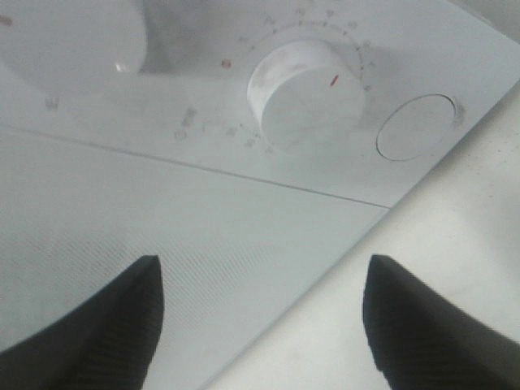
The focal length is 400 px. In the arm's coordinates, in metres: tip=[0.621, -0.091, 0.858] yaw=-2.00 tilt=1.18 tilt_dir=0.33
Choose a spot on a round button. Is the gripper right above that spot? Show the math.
Round button: at (417, 126)
Going straight down, the gripper lands at: (488, 302)
Error right in the picture ≈ 0.010 m (measured parallel to the ground, though from here the point appears left of the landing spot)
Error up in the picture ≈ 0.069 m
Picture right, in the arm's axes = (cos(yaw), sin(yaw)) = (cos(-2.00), sin(-2.00)) = (-0.416, -0.909)
Picture up, in the arm's axes = (-sin(yaw), cos(yaw)) = (0.909, -0.416)
Move = error right · picture right + error up · picture up = 0.010 · (-0.416, -0.909) + 0.069 · (0.909, -0.416) = (0.059, -0.038) m
New position = tip + move = (0.621, -0.091) + (0.059, -0.038) = (0.680, -0.129) m
Distance to move = √(0.059² + (-0.038)²) = 0.070 m
Lined up (within 0.02 m)? 0.070 ≥ 0.02, so no
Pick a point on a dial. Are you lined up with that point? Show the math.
Dial: at (305, 97)
Going straight down, the gripper lands at: (488, 302)
Error right in the picture ≈ 0.019 m (measured parallel to the ground, though from here the point appears left of the landing spot)
Error up in the picture ≈ 0.055 m
Picture right, in the arm's axes = (cos(yaw), sin(yaw)) = (cos(-2.00), sin(-2.00)) = (-0.416, -0.909)
Picture up, in the arm's axes = (-sin(yaw), cos(yaw)) = (0.909, -0.416)
Move = error right · picture right + error up · picture up = 0.019 · (-0.416, -0.909) + 0.055 · (0.909, -0.416) = (0.042, -0.040) m
New position = tip + move = (0.621, -0.091) + (0.042, -0.040) = (0.663, -0.131) m
Distance to move = √(0.042² + (-0.040)²) = 0.058 m
Lined up (within 0.02 m)? 0.058 ≥ 0.02, so no
